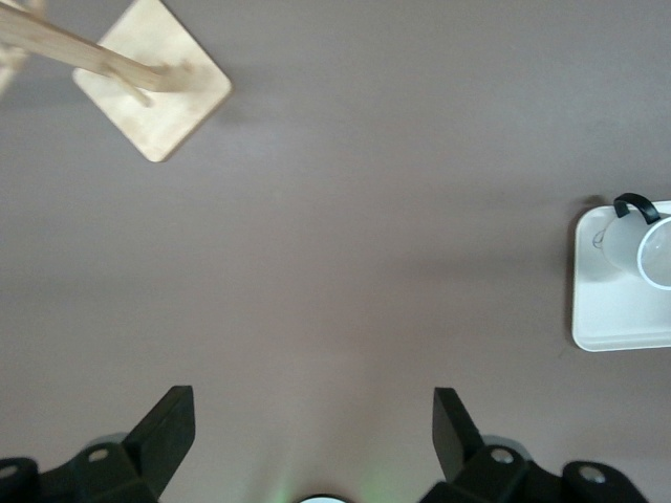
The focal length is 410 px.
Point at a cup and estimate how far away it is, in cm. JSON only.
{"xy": [636, 238], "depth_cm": 51.2}
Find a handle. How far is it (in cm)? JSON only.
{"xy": [642, 203], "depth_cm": 50.2}
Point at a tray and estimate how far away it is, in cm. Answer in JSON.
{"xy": [621, 313], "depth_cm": 60.2}
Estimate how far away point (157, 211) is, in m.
0.60
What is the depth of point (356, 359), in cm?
63.9
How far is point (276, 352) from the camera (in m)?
0.64
